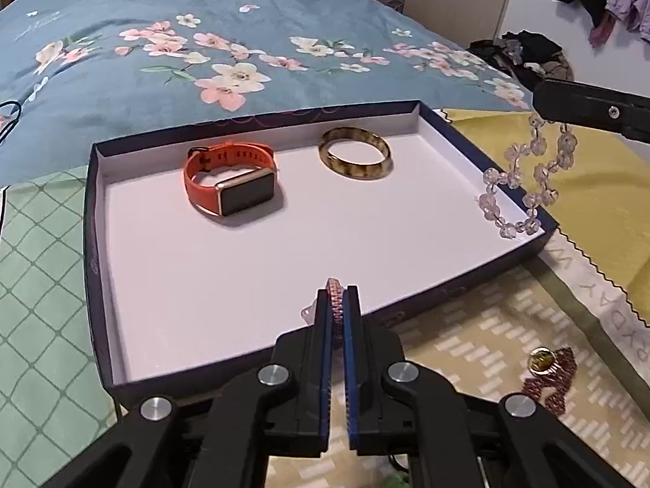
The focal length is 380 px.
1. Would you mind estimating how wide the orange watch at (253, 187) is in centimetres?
approximately 6.2 centimetres
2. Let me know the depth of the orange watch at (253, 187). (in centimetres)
approximately 24.5 centimetres
